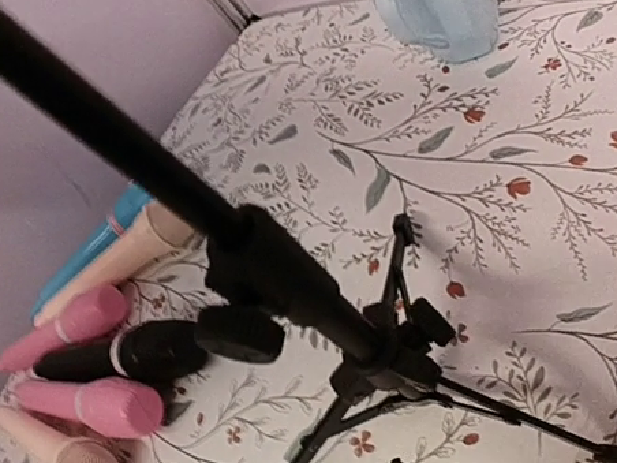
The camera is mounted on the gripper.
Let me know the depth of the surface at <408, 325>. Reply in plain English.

Measured from the camera, the surface at <408, 325> is 175 millimetres away.

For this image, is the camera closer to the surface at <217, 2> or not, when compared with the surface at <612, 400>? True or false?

false

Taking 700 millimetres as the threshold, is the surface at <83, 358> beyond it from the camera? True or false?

false

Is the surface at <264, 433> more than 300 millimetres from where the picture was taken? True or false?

false

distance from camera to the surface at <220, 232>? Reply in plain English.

The surface at <220, 232> sits 106 millimetres from the camera.

